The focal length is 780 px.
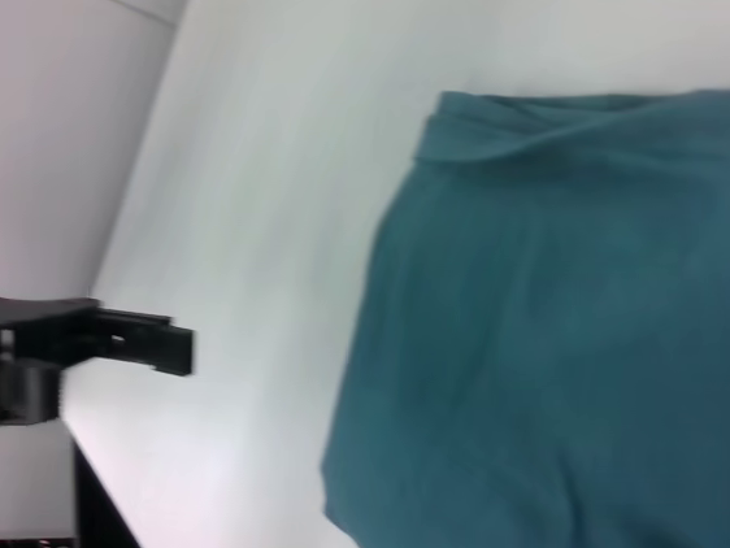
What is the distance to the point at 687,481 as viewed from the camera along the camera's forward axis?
25.1 centimetres

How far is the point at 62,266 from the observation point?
0.849 meters

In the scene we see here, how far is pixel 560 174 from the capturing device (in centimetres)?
32.2

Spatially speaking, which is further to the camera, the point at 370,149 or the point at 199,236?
the point at 199,236

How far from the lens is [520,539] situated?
0.970ft

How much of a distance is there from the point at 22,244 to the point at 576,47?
650 mm

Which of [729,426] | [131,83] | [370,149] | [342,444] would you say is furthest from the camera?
[131,83]

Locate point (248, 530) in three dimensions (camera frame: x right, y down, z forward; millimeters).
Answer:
(-69, 153, 474)

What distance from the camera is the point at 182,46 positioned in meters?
0.766

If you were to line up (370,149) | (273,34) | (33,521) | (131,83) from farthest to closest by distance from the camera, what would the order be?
1. (33,521)
2. (131,83)
3. (273,34)
4. (370,149)

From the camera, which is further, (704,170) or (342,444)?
(342,444)

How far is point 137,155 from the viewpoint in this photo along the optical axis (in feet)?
2.820

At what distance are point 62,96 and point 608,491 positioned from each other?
718 mm

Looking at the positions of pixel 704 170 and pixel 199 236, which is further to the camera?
pixel 199 236

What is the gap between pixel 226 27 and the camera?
693 mm

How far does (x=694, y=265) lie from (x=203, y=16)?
1.949 ft

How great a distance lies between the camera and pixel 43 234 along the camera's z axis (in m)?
0.834

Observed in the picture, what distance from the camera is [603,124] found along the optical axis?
0.315 metres

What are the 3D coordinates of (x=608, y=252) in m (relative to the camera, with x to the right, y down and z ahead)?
(0.091, -0.008, 0.296)

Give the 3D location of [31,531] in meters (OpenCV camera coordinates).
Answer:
(-0.829, 0.642, 1.985)

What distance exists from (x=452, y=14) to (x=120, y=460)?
1.432ft

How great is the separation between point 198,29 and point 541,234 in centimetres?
52.5

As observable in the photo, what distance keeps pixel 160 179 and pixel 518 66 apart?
0.424 meters
